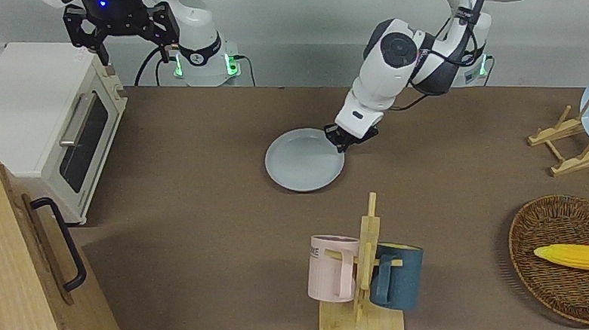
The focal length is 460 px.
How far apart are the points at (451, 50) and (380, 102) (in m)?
0.169
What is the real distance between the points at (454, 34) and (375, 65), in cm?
18.2
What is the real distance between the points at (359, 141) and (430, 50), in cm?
27.7
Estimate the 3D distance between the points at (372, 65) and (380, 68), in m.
0.018
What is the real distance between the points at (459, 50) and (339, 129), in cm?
29.4
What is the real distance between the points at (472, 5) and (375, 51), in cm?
21.1
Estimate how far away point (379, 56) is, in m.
0.816
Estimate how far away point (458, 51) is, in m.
0.889
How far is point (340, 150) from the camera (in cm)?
109.6
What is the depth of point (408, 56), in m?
0.816
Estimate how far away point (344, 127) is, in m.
0.904
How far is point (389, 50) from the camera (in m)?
0.811
